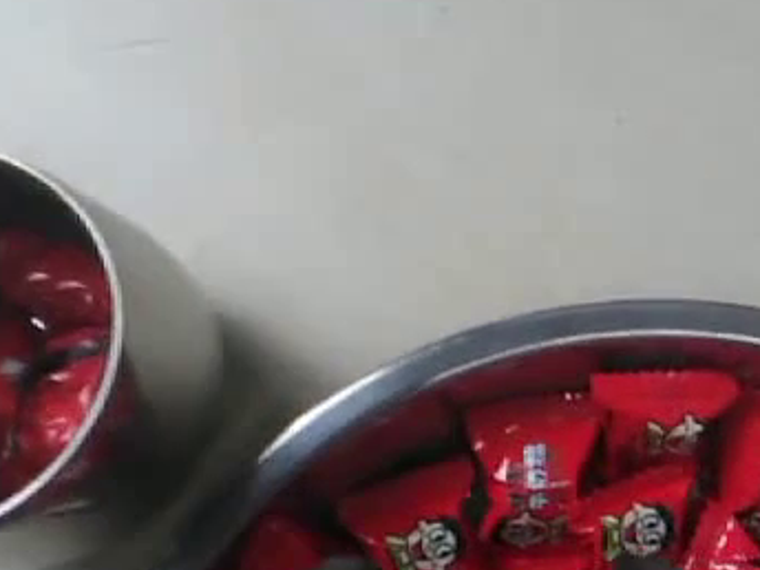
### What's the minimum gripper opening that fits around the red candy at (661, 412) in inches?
Around 0.7 inches, I'd say.

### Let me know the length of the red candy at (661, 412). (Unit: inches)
About 1.1 inches.

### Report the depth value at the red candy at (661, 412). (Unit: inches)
I'd say 8.5 inches.

